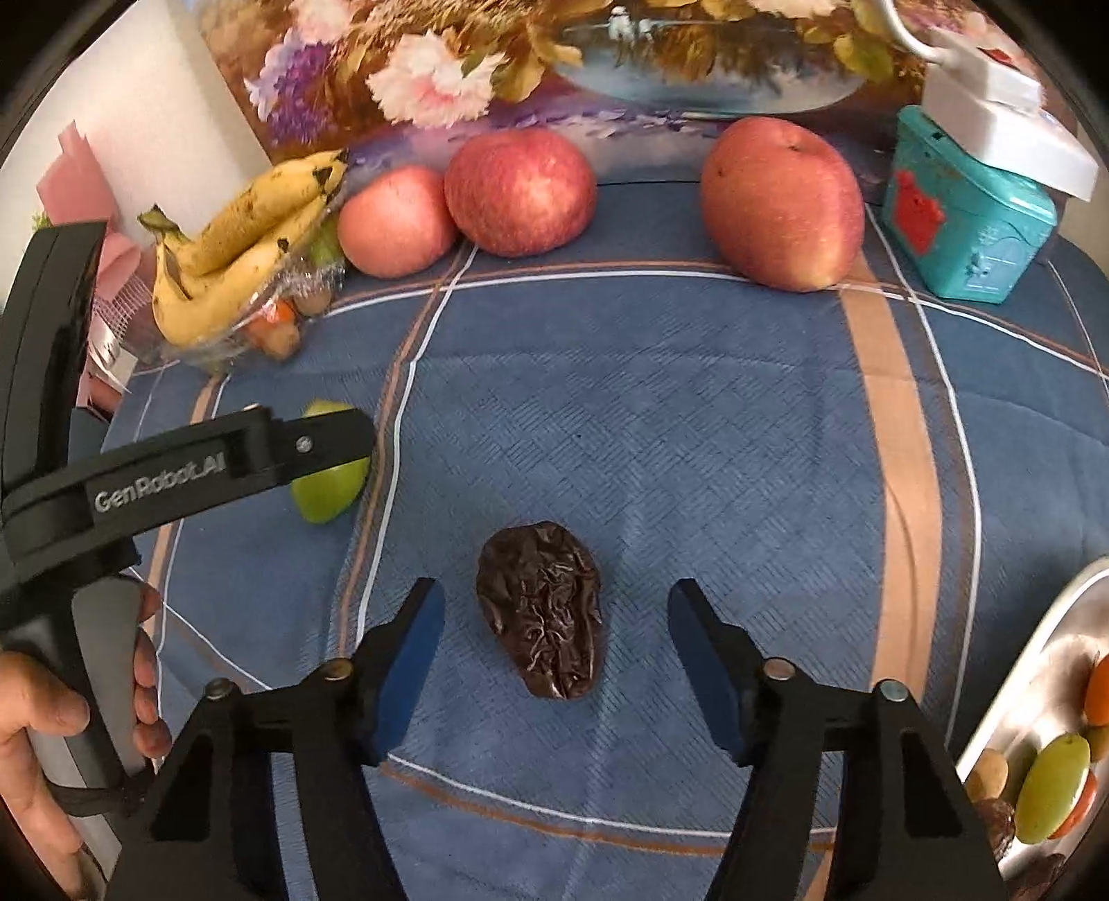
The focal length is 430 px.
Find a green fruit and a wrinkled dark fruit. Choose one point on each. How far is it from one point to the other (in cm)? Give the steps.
Green fruit: pixel (321, 495), depth ≈ 16.0 cm
Wrinkled dark fruit: pixel (537, 576), depth ≈ 11.8 cm
Offset across the image ≈ 9.5 cm
Depth offset = 16.0 − 11.8 = 4.2 cm
Total distance = √(offset across the image² + depth offset²) = √(9.5² + 4.2²) = 10.4 cm
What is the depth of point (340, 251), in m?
0.219
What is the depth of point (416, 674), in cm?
8.5
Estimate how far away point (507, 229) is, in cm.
17.6
